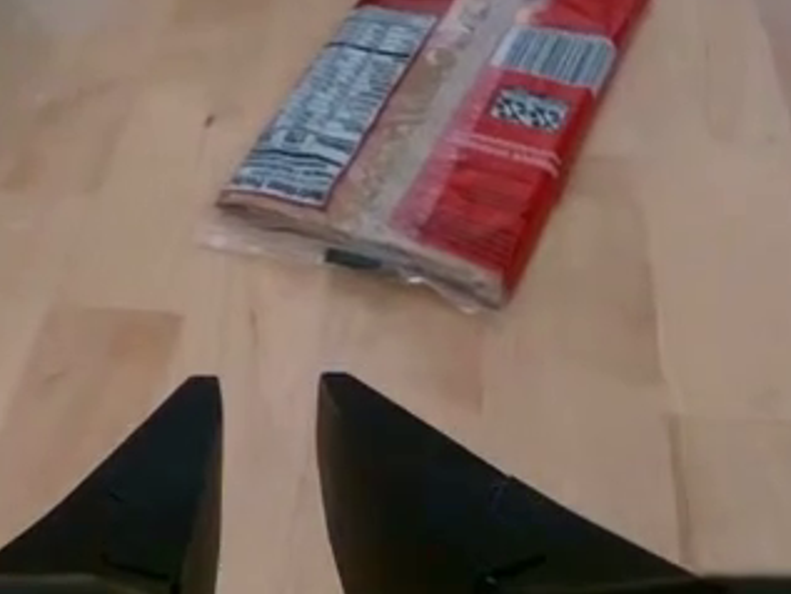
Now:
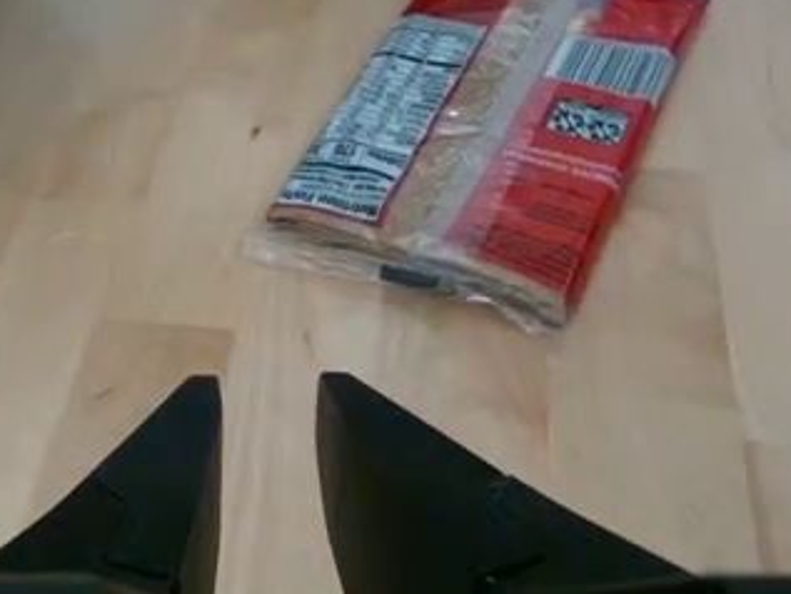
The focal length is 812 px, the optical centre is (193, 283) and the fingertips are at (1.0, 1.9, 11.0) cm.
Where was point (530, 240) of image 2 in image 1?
[470, 224]
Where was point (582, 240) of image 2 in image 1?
[521, 224]
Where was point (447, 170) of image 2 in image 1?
[393, 157]
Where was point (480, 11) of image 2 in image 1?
[431, 2]
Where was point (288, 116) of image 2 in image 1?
[242, 104]
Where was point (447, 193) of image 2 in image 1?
[392, 178]
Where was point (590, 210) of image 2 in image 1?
[529, 195]
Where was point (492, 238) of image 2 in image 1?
[434, 222]
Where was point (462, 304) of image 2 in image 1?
[403, 286]
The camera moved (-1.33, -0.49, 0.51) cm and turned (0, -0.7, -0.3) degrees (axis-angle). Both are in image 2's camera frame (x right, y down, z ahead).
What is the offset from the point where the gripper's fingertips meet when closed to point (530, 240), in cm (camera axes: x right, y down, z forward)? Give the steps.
In image 1: (470, 224)
Lens distortion: small
Corrected for the turn = (470, 224) rotated by (0, 0.7, 0.3) degrees = (481, 225)
Parallax in x = 481 - 530 = -49 px
Pixels from centre = 481 - 193 = 288 px
Depth = (focal length × move right - pixels from centre × move ahead) / parallax = (812 × (-1.33) - 288 × 0.51) / (-49) = (-1079.96 - 146.88) / (-49) = -1226.84 / (-49) = 25.0 cm
Right of the camera = (x - centre x) × depth / focal length = (530 - 193) × 25.0 / 812 = 10.4 cm
Down from the camera = (y - centre y) × depth / focal length = (240 - 283) × 25.0 / 812 = -1.3 cm
From the fingertips = (right, down, depth) - fingertips = (10.4, -1.3, 25.0) - (1.0, 1.9, 11.0) = (9.4, -3.2, 14.0) cm
Would the fingertips close on that exact spot? no
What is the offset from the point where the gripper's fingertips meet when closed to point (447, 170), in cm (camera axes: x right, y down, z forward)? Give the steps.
In image 1: (393, 157)
Lens distortion: small
Corrected for the turn = (393, 157) rotated by (0, 0.7, 0.3) degrees = (404, 158)
Parallax in x = 404 - 447 = -43 px
Pixels from centre = 404 - 193 = 211 px
Depth = (focal length × move right - pixels from centre × move ahead) / parallax = (812 × (-1.33) - 211 × 0.51) / (-43) = (-1079.96 - 107.61) / (-43) = -1187.57 / (-43) = 27.6 cm
Right of the camera = (x - centre x) × depth / focal length = (447 - 193) × 27.6 / 812 = 8.6 cm
Down from the camera = (y - centre y) × depth / focal length = (170 - 283) × 27.6 / 812 = -3.8 cm
From the fingertips = (right, down, depth) - fingertips = (8.6, -3.8, 27.6) - (1.0, 1.9, 11.0) = (7.6, -5.7, 16.6) cm
Would the fingertips close on that exact spot? no
